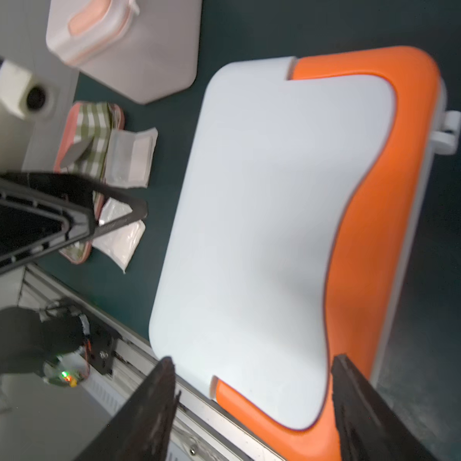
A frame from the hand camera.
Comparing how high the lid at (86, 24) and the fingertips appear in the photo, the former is higher.
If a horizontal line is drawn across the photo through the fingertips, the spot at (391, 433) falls below it.
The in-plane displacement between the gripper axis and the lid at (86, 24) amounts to 198 mm left and 152 mm up.
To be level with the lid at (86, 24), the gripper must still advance 316 mm.
